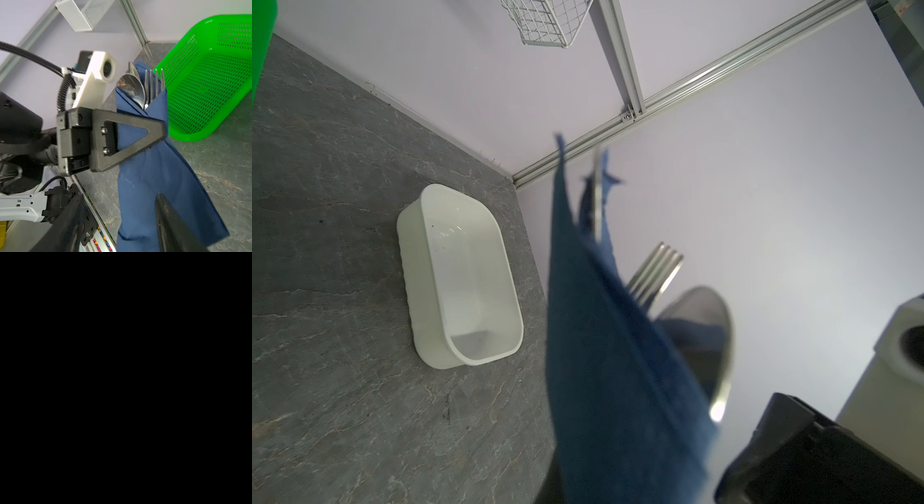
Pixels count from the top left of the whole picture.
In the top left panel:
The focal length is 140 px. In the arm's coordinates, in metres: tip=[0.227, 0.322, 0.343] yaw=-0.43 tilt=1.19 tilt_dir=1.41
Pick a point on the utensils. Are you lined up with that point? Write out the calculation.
Utensils: at (141, 87)
Spot straight below the gripper: (197, 223)
Error right in the picture: about 0.025 m, ignoring height (the point only appears left of the landing spot because of the viewpoint)
Error up in the picture: about 0.098 m
Picture right, in the arm's axes = (cos(yaw), sin(yaw)) = (cos(-0.43), sin(-0.43)) = (0.909, -0.417)
Picture up, in the arm's axes = (-sin(yaw), cos(yaw)) = (0.417, 0.909)
Move = error right * picture right + error up * picture up = 0.025 * (0.909, -0.417) + 0.098 * (0.417, 0.909) = (0.064, 0.079) m
New position = tip + move = (0.227, 0.322) + (0.064, 0.079) = (0.291, 0.401) m
Length of the move = sqrt(0.064^2 + 0.079^2) = 0.102 m
Lined up (within 0.02 m)? 0.102 >= 0.02, so no
